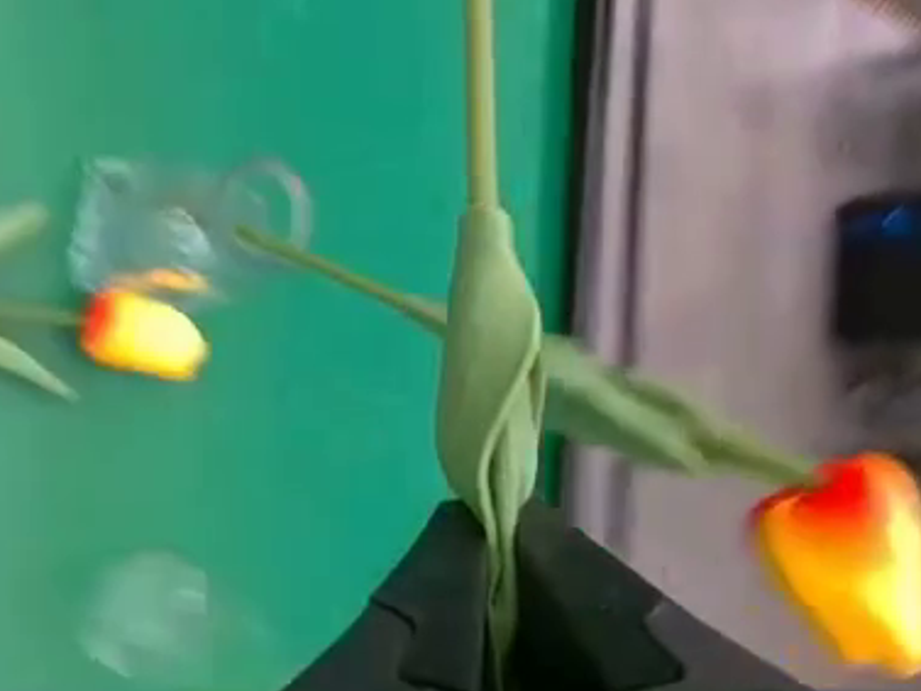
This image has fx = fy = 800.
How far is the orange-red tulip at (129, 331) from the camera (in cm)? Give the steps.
Actual size: about 4.9 cm
Opposite edges: (85, 317), (203, 356)
Size in the image = sqrt((203 - 85)^2 + (356 - 317)^2) = 124 px
Depth = focal length * actual size / size in the image = 800 * 4.9 / 124 = 31.6 cm
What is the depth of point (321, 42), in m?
0.392
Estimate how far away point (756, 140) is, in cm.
225.7
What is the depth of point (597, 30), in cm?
50.1
